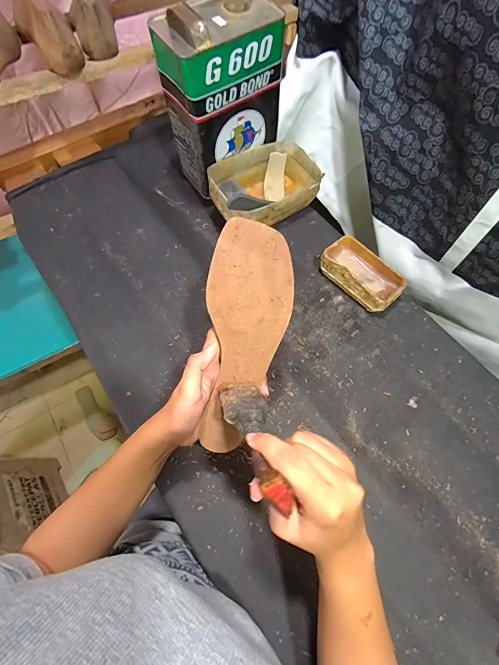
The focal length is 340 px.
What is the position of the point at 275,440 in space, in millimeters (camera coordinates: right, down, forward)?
(19, 77, 240)

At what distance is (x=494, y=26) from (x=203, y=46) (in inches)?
13.73

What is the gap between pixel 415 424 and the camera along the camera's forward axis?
475 millimetres

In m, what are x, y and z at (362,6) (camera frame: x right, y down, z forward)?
(0.169, -0.490, 0.504)

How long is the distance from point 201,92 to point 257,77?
0.092 meters

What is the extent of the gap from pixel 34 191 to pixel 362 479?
2.409ft

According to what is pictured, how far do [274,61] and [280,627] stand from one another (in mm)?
717

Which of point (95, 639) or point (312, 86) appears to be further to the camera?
point (312, 86)

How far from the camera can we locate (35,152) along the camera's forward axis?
65.8 centimetres

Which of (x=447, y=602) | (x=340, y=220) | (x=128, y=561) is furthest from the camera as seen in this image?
(x=340, y=220)

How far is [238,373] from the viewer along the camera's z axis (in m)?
0.348

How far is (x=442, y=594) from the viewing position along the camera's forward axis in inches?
14.79

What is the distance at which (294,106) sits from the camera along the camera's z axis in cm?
66.5

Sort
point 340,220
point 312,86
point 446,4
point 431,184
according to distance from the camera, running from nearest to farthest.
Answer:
point 446,4, point 431,184, point 312,86, point 340,220

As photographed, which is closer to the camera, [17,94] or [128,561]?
[128,561]

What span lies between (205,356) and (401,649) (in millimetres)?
375

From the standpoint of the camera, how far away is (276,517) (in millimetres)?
245

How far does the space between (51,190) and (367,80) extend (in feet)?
1.933

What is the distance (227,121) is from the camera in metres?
0.518

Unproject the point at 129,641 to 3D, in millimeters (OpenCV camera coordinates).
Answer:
(-74, 192, 208)

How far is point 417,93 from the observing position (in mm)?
533

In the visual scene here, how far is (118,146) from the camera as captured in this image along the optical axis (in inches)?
26.45

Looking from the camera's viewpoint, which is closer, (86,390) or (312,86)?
(312,86)
